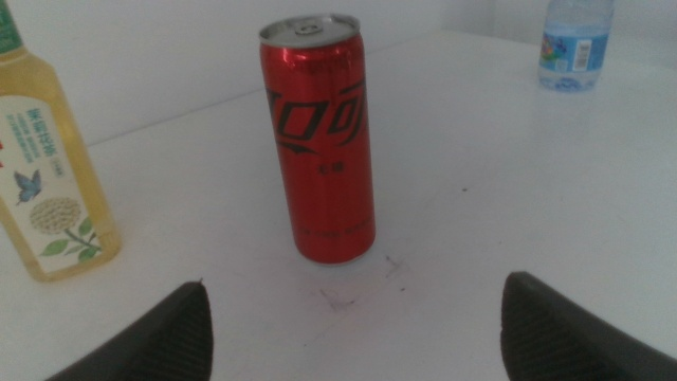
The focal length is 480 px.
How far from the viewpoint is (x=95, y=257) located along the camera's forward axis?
336 millimetres

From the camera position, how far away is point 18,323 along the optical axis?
0.297 m

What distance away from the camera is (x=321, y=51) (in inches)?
8.98

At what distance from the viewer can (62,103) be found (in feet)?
0.960

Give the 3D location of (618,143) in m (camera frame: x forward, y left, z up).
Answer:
(0.423, -0.245, 0.042)

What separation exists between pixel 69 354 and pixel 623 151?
1.432 ft

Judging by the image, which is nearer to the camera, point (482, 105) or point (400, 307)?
point (400, 307)

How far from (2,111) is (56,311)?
0.413 ft

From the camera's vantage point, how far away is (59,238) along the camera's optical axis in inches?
12.50

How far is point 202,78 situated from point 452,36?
1.332 feet

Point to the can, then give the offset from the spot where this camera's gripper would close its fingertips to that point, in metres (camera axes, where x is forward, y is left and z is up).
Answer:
(322, 138), offset (0.137, 0.013, 0.060)

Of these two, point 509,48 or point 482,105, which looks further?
point 509,48

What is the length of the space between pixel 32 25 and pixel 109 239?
0.804 feet

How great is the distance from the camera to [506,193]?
0.373m

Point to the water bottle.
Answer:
[577, 42]

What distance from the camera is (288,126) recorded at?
25.7 cm

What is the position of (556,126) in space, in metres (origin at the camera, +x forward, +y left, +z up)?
(0.464, -0.210, 0.062)

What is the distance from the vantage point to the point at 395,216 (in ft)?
1.177

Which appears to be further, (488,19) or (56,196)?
(488,19)

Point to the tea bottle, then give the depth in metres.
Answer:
[48, 181], 0.298 metres
